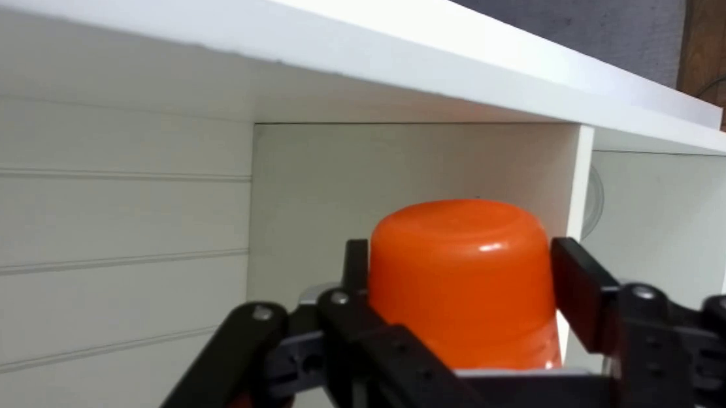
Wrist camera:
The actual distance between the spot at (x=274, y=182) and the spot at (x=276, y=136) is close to 4 centimetres.
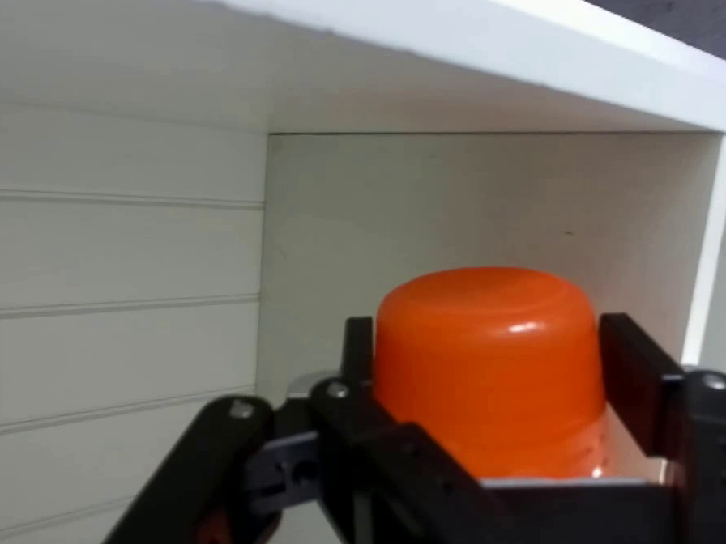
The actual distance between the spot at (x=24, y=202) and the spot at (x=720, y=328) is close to 45 centimetres.
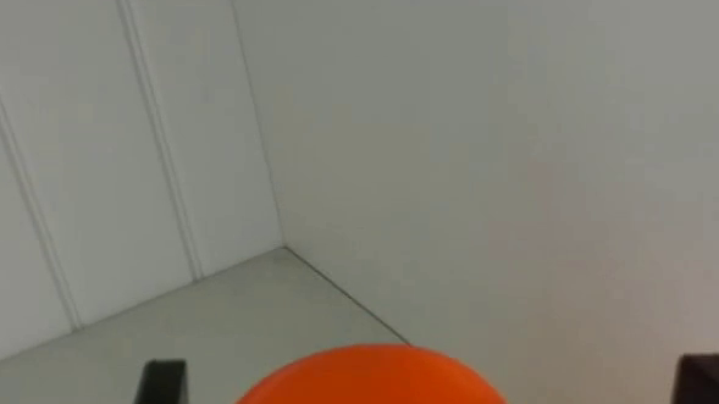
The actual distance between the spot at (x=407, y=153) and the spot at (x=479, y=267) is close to 5 centimetres.
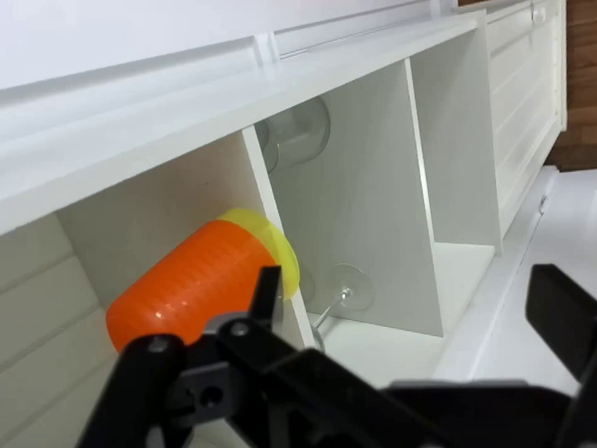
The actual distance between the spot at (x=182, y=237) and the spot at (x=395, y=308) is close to 35 centimetres.
